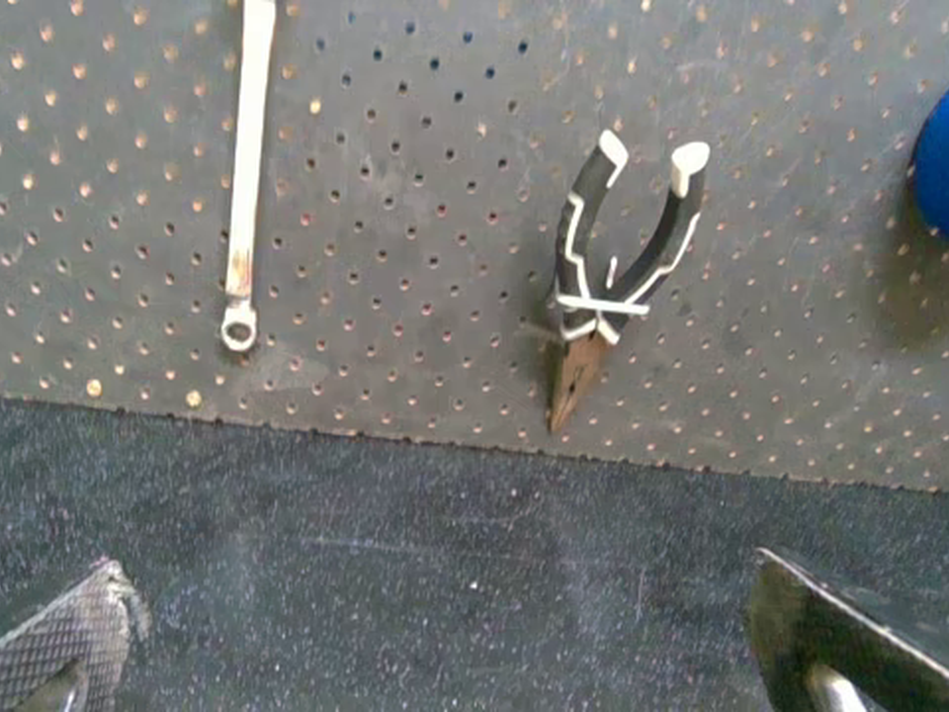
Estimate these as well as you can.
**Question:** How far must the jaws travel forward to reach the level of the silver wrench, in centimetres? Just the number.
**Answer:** 24.0

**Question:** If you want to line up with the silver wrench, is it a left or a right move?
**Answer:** left

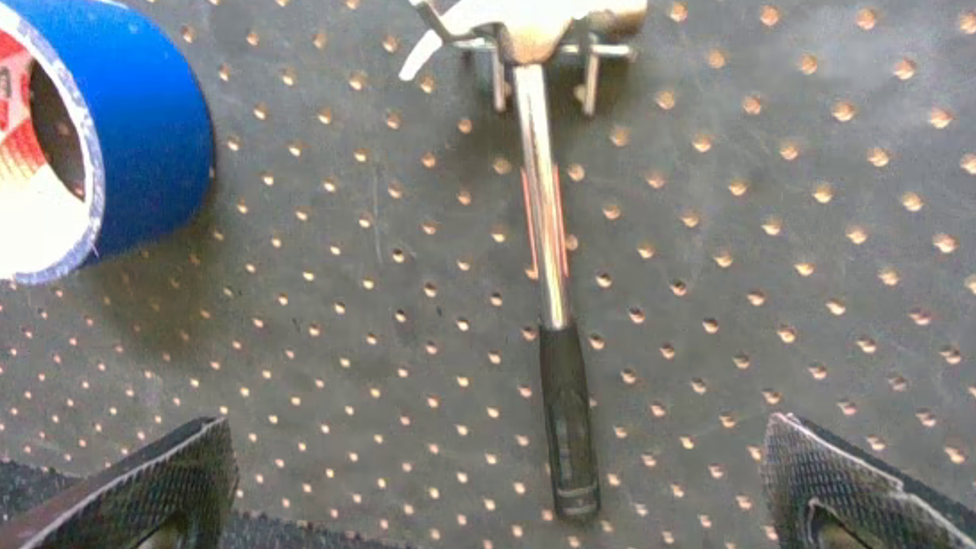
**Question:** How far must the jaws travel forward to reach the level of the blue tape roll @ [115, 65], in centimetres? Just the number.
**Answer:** 11.9

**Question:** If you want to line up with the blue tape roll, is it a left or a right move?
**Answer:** left

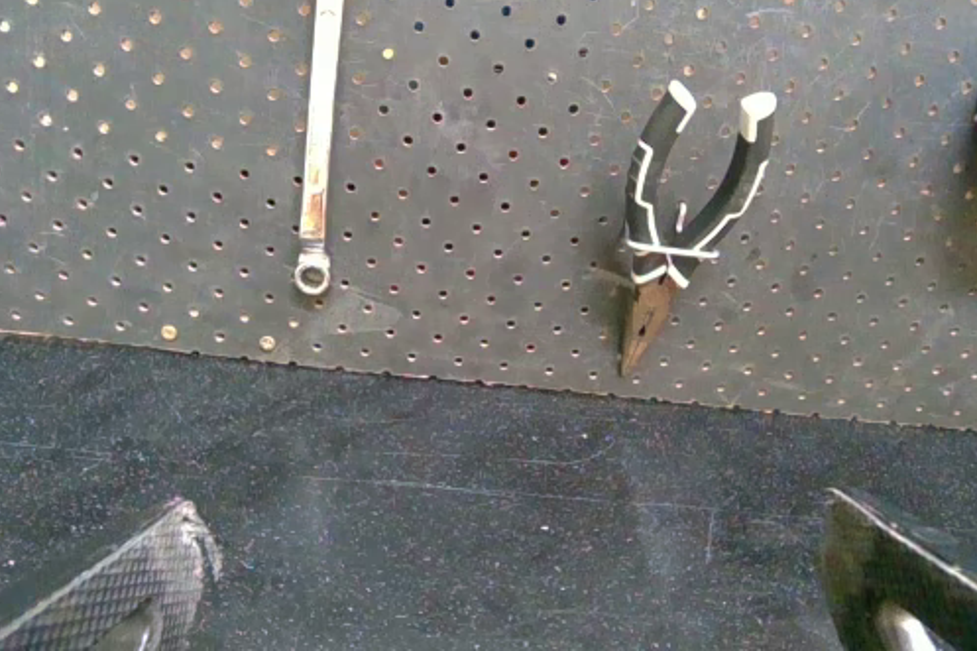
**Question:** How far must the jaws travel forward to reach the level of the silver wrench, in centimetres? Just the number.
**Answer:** 24.1

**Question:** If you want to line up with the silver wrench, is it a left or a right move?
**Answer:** left

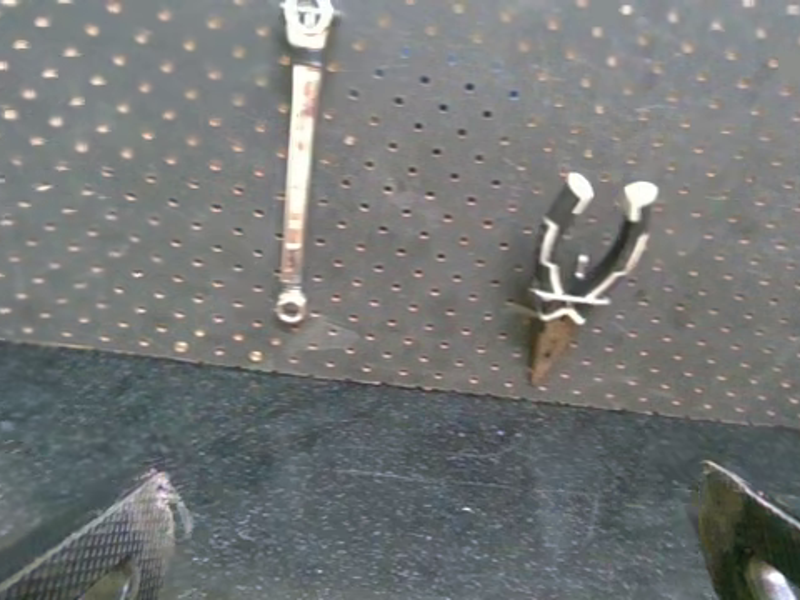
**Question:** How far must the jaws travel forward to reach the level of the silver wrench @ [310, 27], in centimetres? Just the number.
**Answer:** 25.7

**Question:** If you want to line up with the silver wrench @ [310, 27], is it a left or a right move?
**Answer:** left

